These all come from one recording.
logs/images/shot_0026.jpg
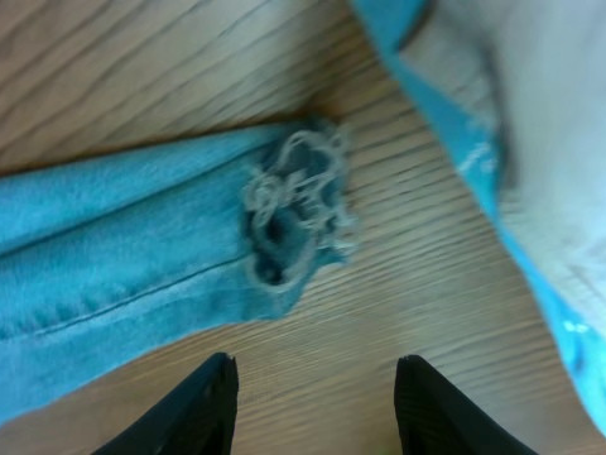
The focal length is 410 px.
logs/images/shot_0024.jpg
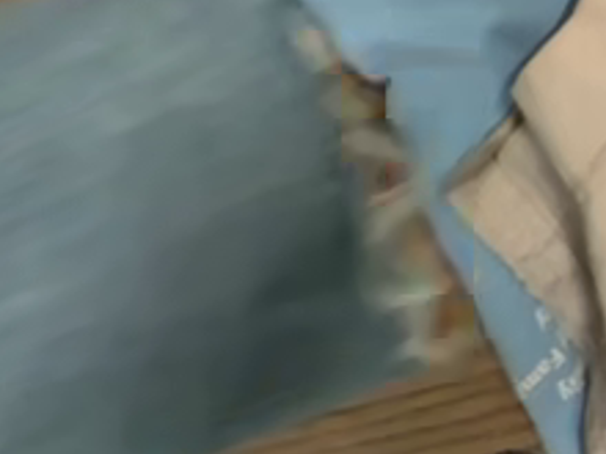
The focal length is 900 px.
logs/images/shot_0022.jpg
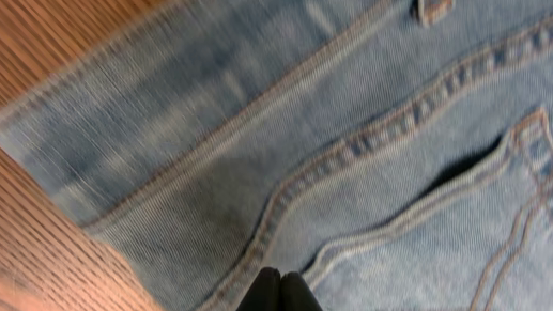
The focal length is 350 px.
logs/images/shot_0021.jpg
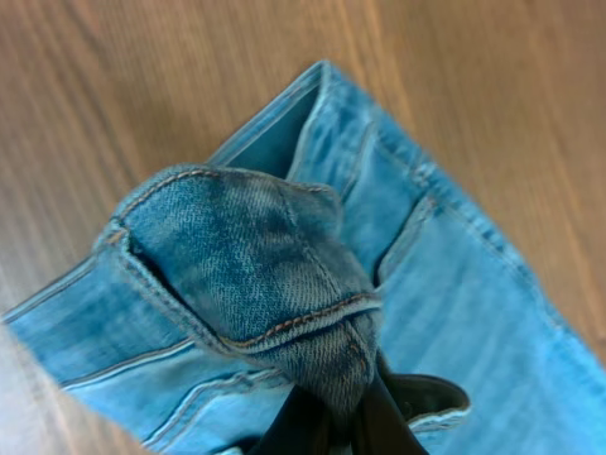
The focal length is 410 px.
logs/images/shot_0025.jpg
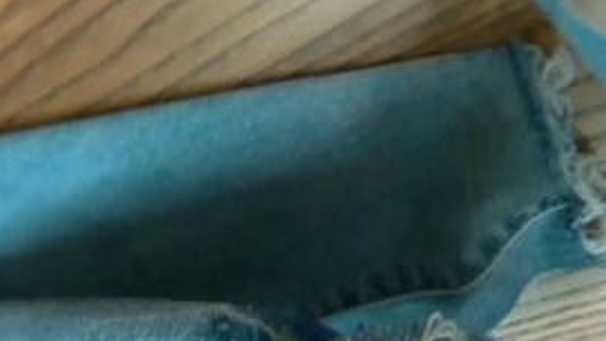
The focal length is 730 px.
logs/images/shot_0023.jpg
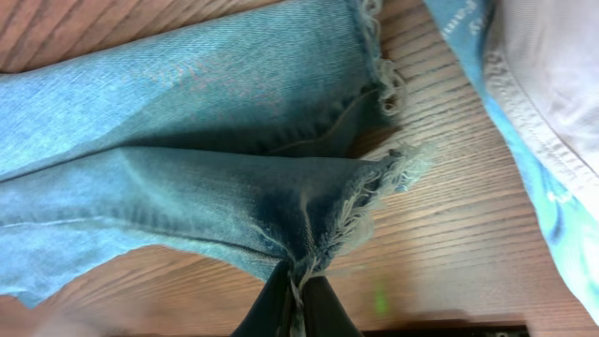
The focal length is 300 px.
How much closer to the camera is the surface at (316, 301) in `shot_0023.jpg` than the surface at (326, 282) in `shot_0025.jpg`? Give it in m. 0.167 m
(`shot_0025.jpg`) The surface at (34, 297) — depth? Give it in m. 0.268 m
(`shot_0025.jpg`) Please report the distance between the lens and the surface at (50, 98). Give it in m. 0.236 m
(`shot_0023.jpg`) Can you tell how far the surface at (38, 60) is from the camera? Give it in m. 0.181 m
